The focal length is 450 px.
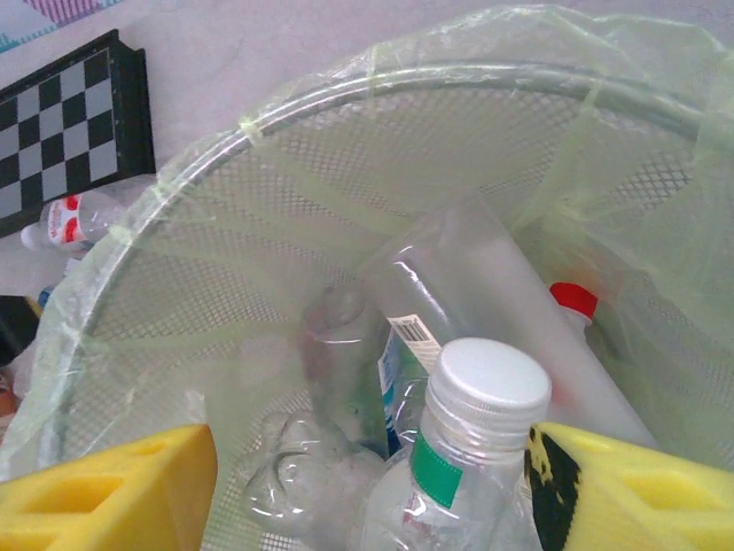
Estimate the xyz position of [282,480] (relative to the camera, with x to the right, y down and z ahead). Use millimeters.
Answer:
(-40, 103, 227)

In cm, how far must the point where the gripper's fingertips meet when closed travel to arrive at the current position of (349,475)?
15.8

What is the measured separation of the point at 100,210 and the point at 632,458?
0.539m

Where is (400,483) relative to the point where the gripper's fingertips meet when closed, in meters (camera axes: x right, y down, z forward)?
(0.014, 0.045, 0.081)

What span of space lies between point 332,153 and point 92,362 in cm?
11.7

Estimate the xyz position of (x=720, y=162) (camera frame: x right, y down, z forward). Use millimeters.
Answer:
(79, -25, 98)

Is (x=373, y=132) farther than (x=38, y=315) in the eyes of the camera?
No

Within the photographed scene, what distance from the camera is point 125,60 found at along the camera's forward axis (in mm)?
534

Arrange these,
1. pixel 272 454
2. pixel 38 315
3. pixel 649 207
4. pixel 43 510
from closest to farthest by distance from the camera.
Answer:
pixel 43 510 < pixel 649 207 < pixel 272 454 < pixel 38 315

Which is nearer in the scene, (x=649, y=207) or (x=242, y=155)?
(x=649, y=207)

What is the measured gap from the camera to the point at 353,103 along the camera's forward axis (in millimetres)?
137

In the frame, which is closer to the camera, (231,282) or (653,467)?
(653,467)

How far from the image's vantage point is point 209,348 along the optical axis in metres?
0.215

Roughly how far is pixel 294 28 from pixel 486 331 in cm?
44.5

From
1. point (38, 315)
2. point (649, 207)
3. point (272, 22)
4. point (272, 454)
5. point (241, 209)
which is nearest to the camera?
point (649, 207)

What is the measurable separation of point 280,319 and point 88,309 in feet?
0.346

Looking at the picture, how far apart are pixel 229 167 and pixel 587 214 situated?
0.125 m

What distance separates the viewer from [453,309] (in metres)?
0.186

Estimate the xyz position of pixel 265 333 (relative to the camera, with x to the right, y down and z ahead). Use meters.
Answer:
(-0.052, 0.031, 0.246)

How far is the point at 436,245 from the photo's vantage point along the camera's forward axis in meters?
0.191

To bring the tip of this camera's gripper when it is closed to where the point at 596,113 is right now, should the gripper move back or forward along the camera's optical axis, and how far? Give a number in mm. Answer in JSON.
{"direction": "forward", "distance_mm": 19}

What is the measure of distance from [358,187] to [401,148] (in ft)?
0.101

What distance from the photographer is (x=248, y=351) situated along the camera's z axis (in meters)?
0.240

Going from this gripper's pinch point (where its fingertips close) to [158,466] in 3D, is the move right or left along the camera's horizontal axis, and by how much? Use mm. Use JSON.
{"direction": "left", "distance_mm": 34}

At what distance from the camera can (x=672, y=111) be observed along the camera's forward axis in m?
0.098

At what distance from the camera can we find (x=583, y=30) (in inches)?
4.10

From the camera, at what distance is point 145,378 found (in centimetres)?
18.5
